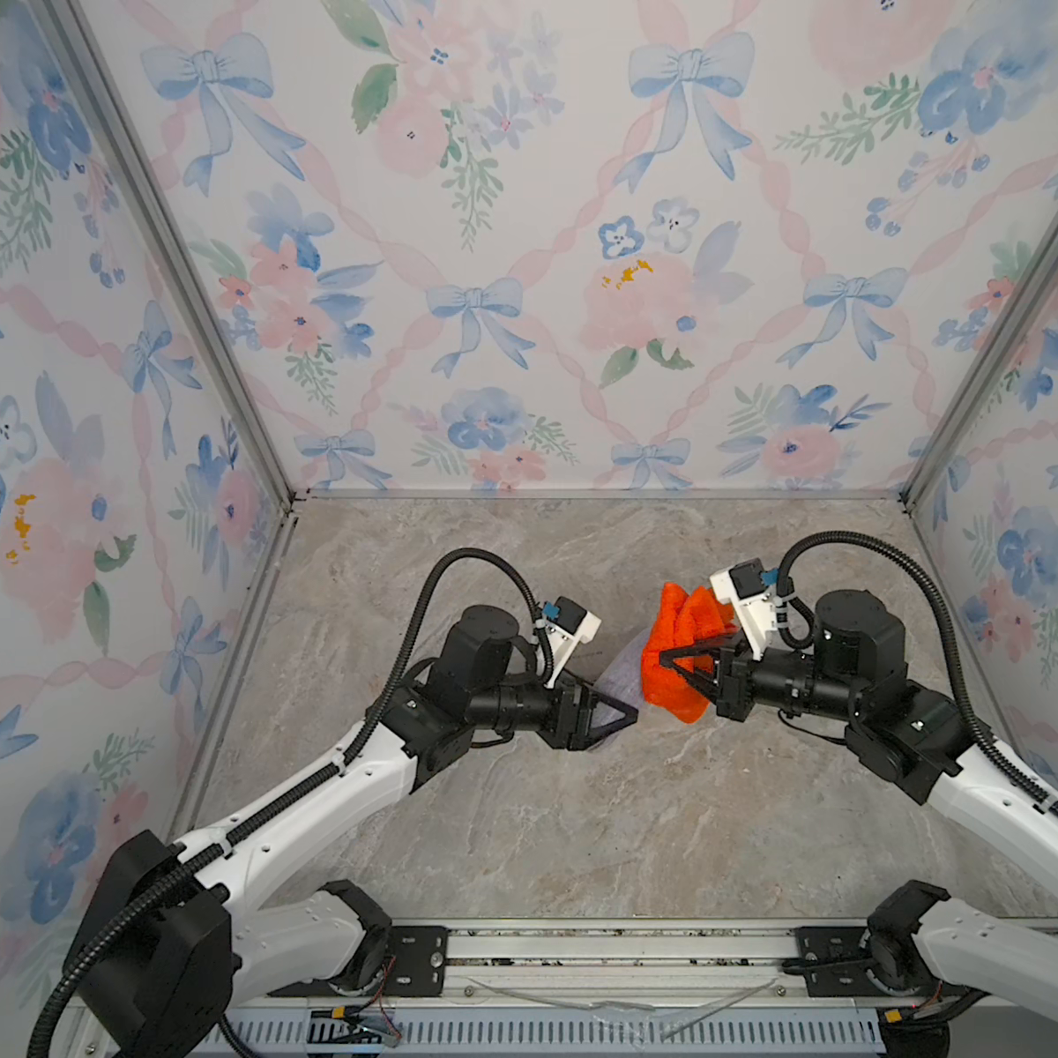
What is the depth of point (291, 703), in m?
0.967
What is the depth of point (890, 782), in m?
0.543
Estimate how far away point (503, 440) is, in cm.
118.1
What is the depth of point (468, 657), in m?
0.596
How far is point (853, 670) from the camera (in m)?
0.566
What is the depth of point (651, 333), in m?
1.031
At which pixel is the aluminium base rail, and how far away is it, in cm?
(540, 987), 74.7 cm
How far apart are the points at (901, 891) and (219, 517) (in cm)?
107.2
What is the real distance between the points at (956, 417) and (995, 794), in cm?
81.6
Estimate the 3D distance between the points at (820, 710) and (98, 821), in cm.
81.7
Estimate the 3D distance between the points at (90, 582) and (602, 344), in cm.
76.2
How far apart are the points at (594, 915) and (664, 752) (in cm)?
22.9
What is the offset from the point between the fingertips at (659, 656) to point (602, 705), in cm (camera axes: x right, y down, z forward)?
-5.7, 6.5, 5.9
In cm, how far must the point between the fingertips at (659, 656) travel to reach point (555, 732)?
13.8
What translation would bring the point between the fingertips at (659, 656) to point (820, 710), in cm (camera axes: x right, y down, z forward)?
13.5, 3.7, -8.9
